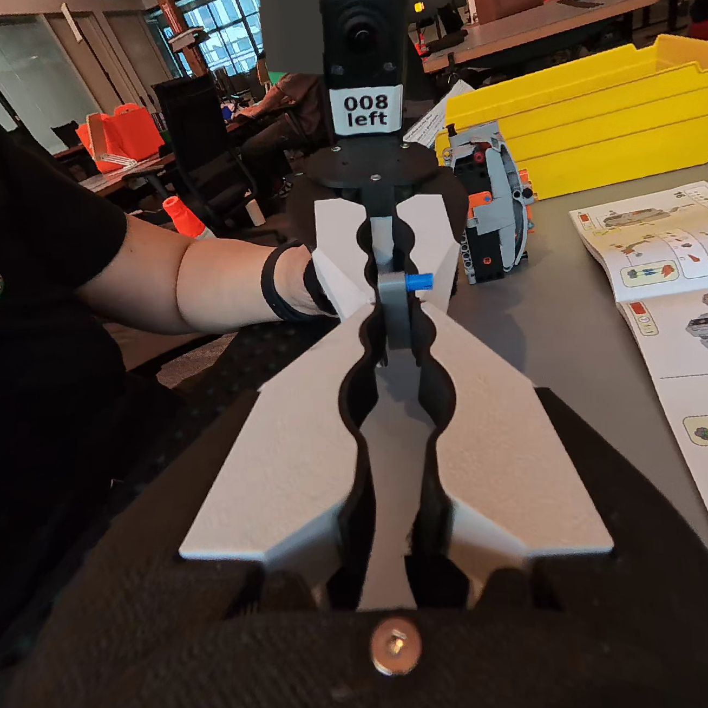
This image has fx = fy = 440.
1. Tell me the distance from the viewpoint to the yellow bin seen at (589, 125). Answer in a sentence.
The yellow bin seen at (589, 125) is at a depth of 41.1 centimetres.
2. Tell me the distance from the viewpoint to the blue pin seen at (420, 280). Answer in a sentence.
The blue pin seen at (420, 280) is at a depth of 13.7 centimetres.
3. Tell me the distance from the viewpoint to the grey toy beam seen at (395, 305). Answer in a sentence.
The grey toy beam seen at (395, 305) is at a depth of 13.7 centimetres.
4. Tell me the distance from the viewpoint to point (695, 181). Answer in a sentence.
Point (695, 181) is at a depth of 38.9 centimetres.
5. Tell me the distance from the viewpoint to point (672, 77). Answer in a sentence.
Point (672, 77) is at a depth of 36.6 centimetres.
